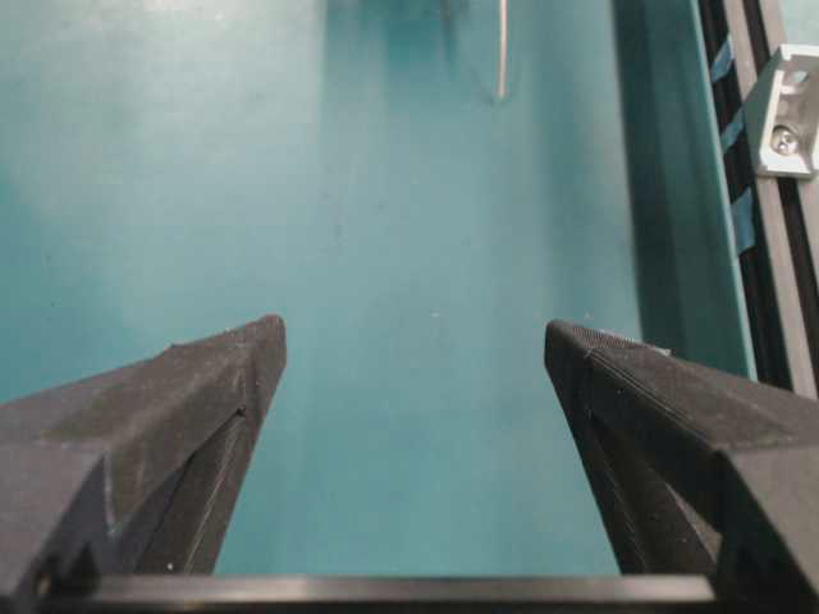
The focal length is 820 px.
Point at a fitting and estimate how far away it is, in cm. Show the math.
Position in the image: (785, 122)
Edges: (781, 45), (781, 177)
Size in pixels = 177 - 45 = 132 px
Actual size: about 3.8 cm
Distance from the camera = focal length * actual size / size in pixels = 820 * 3.8 / 132 = 23.6 cm
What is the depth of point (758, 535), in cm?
8.5
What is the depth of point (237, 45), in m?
0.309
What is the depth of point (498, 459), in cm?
24.4
